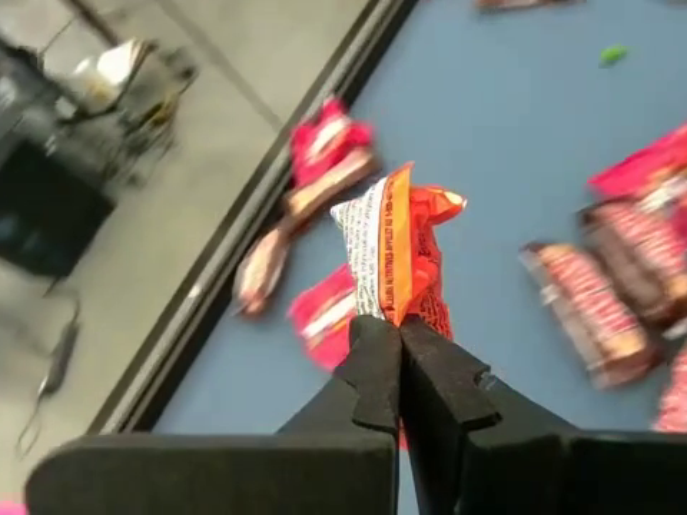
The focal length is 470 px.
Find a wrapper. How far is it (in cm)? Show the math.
Position in the image: (606, 331)
Opposite edges: (549, 244), (633, 379)
Size in the image = sqrt((633 - 549)^2 + (379 - 244)^2) = 159 px
Physical size ≈ 8.7 cm
Distance from the camera = focal length * physical size / size in the image = 470 * 8.7 / 159 = 25.7 cm
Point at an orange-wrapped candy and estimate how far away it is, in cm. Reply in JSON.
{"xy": [390, 219], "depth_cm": 11.5}
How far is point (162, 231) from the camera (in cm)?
196.1
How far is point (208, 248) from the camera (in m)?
1.779
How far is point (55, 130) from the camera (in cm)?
219.6
